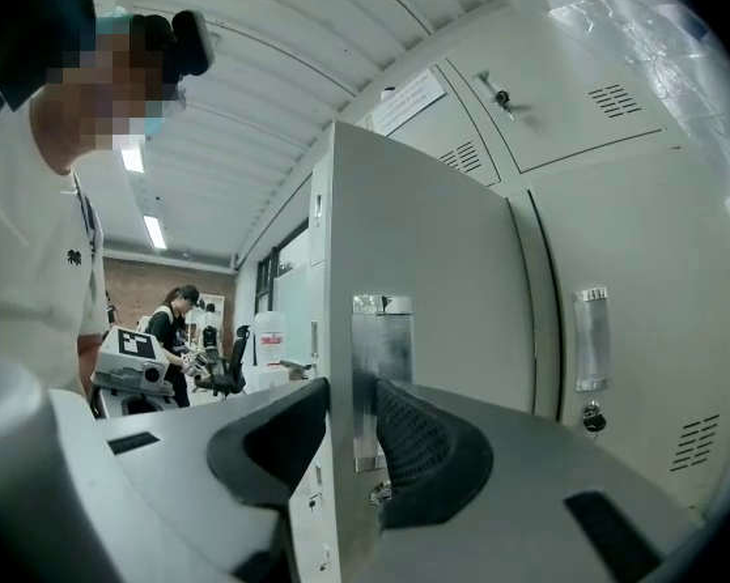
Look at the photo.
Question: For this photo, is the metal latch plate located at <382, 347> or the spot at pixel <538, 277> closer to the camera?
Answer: Going with the metal latch plate located at <382, 347>.

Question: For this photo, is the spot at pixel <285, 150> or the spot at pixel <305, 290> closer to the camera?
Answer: Going with the spot at pixel <285, 150>.

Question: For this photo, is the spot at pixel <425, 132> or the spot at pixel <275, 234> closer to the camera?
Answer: Going with the spot at pixel <425, 132>.

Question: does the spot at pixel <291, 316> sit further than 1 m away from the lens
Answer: Yep

